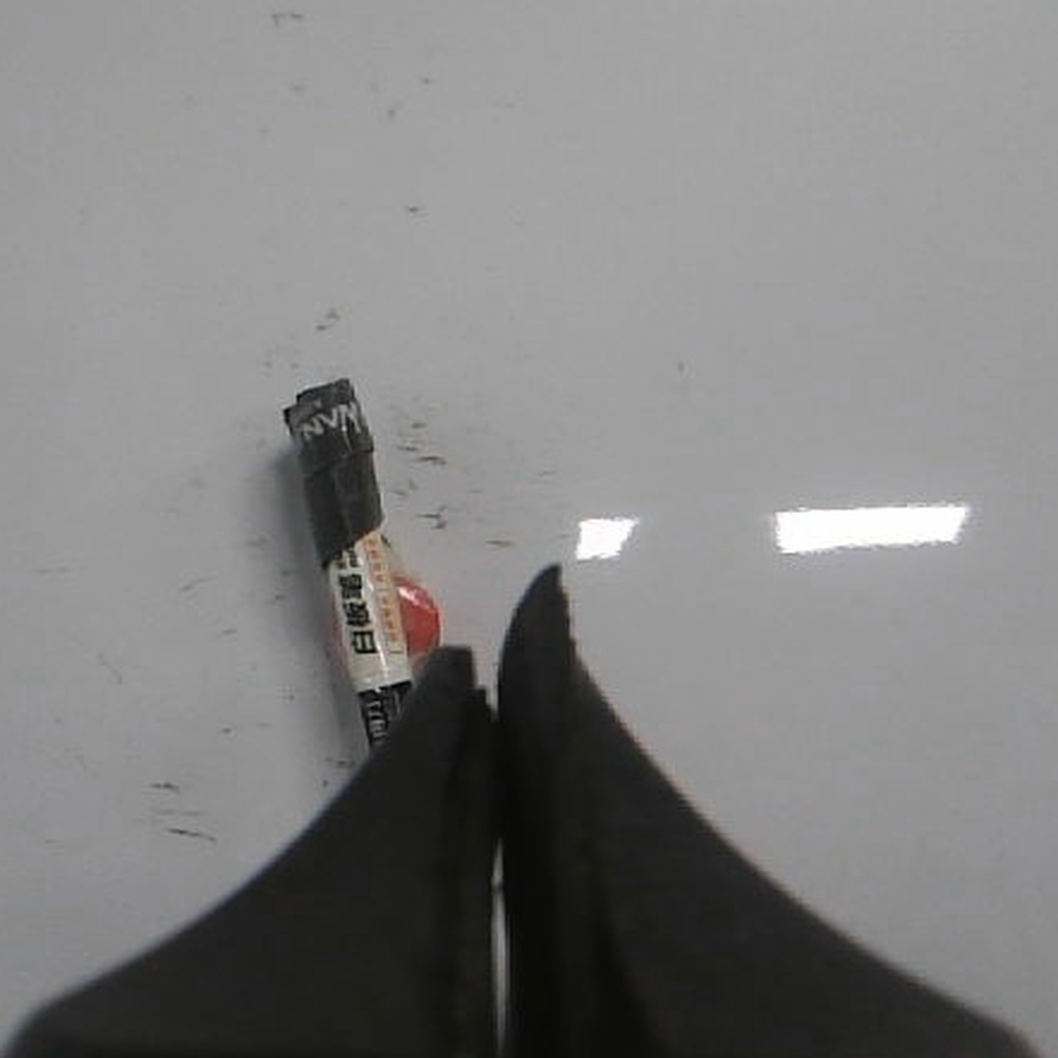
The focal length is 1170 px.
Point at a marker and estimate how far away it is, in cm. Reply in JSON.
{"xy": [326, 422], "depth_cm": 30.5}
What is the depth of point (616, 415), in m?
0.34
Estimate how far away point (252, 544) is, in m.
0.33
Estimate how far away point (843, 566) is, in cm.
33.0
